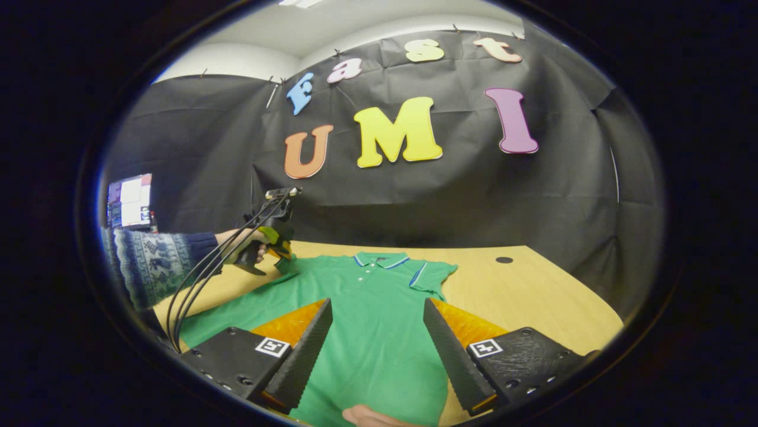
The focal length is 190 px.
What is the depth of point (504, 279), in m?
0.357
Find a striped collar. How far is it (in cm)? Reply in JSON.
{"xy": [388, 260], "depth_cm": 55.9}
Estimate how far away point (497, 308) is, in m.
0.257
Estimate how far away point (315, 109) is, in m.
0.842
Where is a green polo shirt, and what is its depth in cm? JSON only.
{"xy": [382, 319], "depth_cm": 28.1}
